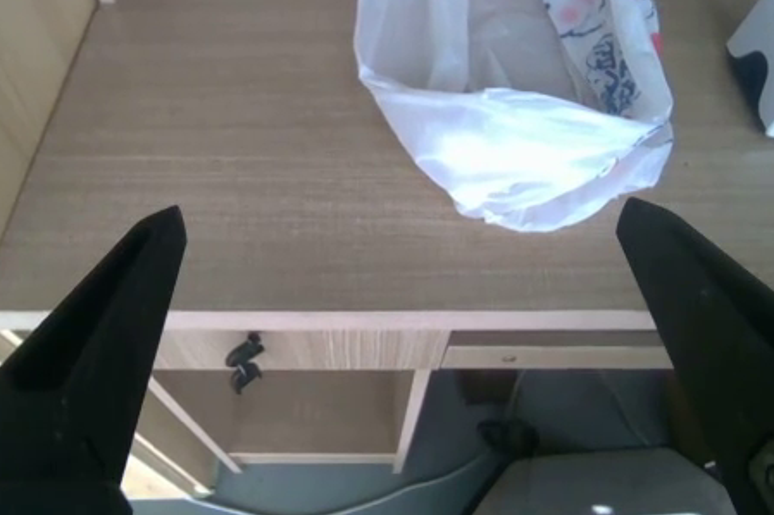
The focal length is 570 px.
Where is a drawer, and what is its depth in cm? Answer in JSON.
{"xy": [192, 348], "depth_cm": 44.3}
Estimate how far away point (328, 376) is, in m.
0.939
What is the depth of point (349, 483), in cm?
96.2
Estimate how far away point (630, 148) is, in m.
0.366
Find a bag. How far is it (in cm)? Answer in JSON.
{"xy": [509, 38], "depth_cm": 49.2}
